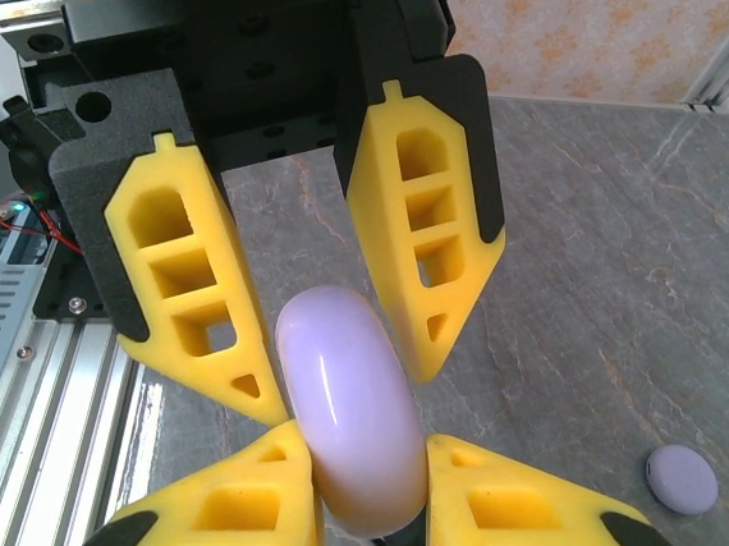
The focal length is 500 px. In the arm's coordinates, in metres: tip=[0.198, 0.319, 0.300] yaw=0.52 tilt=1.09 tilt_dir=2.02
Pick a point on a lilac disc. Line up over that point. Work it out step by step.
Lilac disc: pixel (683, 482)
Where the gripper would land: (379, 458)
Gap right in the picture ≈ 0.261 m
Gap up in the picture ≈ 0.063 m (measured in the arm's xy plane; from this camera angle, the point appears below the landing spot)
Picture right, in the arm's axes = (cos(yaw), sin(yaw)) = (cos(0.52), sin(0.52)) = (0.868, 0.497)
Picture up, in the arm's axes = (-sin(yaw), cos(yaw)) = (-0.497, 0.868)
Move = gap right · picture right + gap up · picture up = 0.261 · (0.868, 0.497) + 0.063 · (-0.497, 0.868) = (0.195, 0.184) m
Goal = tip + move = (0.198, 0.319) + (0.195, 0.184) = (0.393, 0.503) m
Length of the move = √(0.195² + 0.184²) = 0.268 m
Already lined up (within 0.02 m)? 0.268 ≥ 0.02, so no
